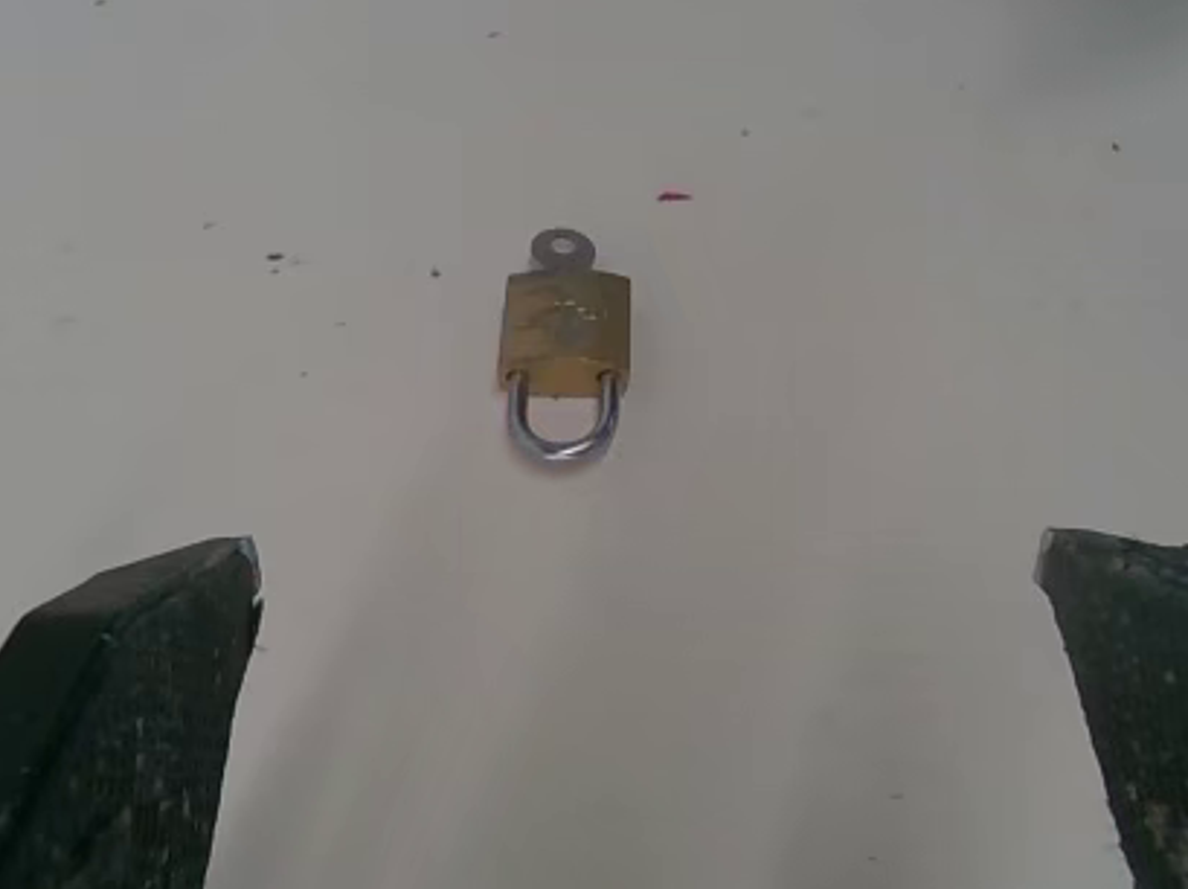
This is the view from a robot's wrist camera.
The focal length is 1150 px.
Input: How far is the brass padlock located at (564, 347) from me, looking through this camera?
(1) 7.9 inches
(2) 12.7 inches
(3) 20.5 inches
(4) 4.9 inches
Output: (1)
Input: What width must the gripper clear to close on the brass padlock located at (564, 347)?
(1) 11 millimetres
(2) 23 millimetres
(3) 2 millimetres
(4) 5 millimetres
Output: (2)
